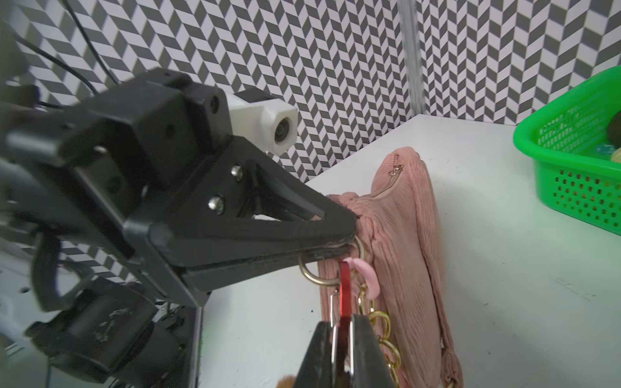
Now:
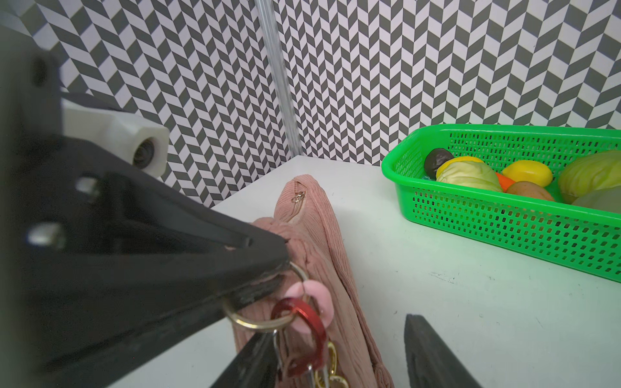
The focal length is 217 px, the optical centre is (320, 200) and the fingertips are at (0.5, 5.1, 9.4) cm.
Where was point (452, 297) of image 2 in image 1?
[580, 317]
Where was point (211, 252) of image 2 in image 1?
[294, 221]
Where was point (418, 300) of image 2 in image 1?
[522, 302]
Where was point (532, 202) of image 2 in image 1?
out of view
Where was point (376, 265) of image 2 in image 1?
[478, 250]
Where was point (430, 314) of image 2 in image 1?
[533, 324]
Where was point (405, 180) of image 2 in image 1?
[547, 155]
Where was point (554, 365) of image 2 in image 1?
out of view
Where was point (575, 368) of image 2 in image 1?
out of view
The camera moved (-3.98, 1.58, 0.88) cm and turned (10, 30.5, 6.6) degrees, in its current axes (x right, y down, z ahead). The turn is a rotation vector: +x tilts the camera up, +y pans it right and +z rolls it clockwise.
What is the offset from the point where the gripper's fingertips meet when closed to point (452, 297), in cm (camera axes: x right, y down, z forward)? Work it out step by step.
Match in image 1: (580, 317)
Lens distortion: small
Corrected for the turn = (580, 317) rotated by (-10, -30.5, -6.6) degrees = (416, 301)
Disparity in x = 416 - 452 = -36 px
Pixels from centre = 416 - 320 = 96 px
Depth = (focal length · move right - pixels from centre · move ahead) / disparity = (217 · (-3.98) - 96 · 0.88) / (-36) = (-863.66 - 84.48) / (-36) = -948.14 / (-36) = 26.3 cm
Right of the camera ≈ 16.0 cm
Down from the camera ≈ 11.0 cm
From the fingertips = (right, down, depth) - fingertips = (16.0, 11.0, 26.3) - (0.5, 5.1, 9.4) = (15.5, 5.9, 16.9) cm
Between the fingers? no
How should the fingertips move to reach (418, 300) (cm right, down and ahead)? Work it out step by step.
Match in image 1: (522, 302)
Lens distortion: small
Corrected for the turn = (522, 302) rotated by (-10, -30.5, -6.6) degrees = (384, 302)
Disparity in x = 384 - 418 = -34 px
Pixels from centre = 384 - 320 = 64 px
Depth = (focal length · move right - pixels from centre · move ahead) / disparity = (217 · (-3.98) - 64 · 0.88) / (-34) = (-863.66 - 56.32) / (-34) = -919.98 / (-34) = 27.1 cm
Right of the camera ≈ 12.1 cm
Down from the camera ≈ 11.7 cm
From the fingertips = (right, down, depth) - fingertips = (12.1, 11.7, 27.1) - (0.5, 5.1, 9.4) = (11.6, 6.6, 17.7) cm
Between the fingers? no
